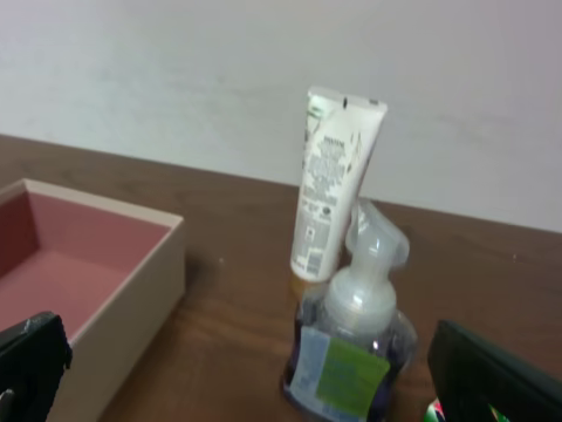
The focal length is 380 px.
<question>Estimate the camera's range to pixel column 258, row 134. [centimeters]</question>
<answer>61.2</answer>
<question>Estimate the camera's range to pixel column 440, row 292. [centimeters]</question>
<answer>44.9</answer>
<question>Estimate the camera's range to pixel column 160, row 287. [centimeters]</question>
<answer>32.9</answer>
<question>Estimate the camera's range to pixel column 467, row 216. [centimeters]</question>
<answer>61.9</answer>
<question>Estimate the camera's range to pixel column 144, row 222. [centimeters]</question>
<answer>35.6</answer>
<question>Estimate the camera's range to pixel column 123, row 274. [centimeters]</question>
<answer>39.8</answer>
